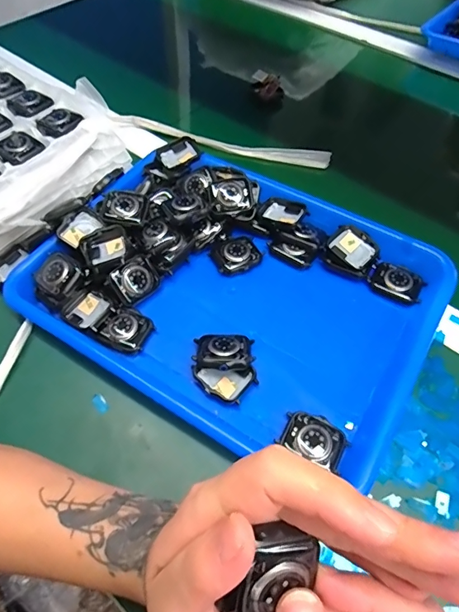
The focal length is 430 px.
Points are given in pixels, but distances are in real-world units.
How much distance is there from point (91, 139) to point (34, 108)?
78 mm

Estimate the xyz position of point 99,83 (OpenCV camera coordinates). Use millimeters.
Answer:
(-271, -466, 883)

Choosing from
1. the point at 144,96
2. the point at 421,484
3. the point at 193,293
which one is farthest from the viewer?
the point at 144,96

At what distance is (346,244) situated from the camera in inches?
15.83

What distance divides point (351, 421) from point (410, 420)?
0.045 m

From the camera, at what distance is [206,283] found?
0.392 meters

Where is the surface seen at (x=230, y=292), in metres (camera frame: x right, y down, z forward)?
(0.001, -0.013, 0.389)

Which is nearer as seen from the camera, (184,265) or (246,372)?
(246,372)

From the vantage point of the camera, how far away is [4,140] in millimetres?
407

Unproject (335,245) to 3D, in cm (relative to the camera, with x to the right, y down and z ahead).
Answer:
(10.0, -5.8, 40.0)

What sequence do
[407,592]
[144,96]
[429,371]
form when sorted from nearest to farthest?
1. [407,592]
2. [429,371]
3. [144,96]

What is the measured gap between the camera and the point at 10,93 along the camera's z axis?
0.460 m

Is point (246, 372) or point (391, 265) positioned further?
point (391, 265)

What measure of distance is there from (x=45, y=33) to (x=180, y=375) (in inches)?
29.97

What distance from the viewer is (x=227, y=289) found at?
1.278 feet

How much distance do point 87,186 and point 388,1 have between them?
0.721 metres

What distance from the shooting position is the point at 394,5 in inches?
31.16

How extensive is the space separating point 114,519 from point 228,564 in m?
0.113

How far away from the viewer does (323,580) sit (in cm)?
16.8

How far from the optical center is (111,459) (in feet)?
1.051

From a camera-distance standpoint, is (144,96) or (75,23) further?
(144,96)

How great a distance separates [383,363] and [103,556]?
0.805 ft

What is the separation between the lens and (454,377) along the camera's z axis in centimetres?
34.5
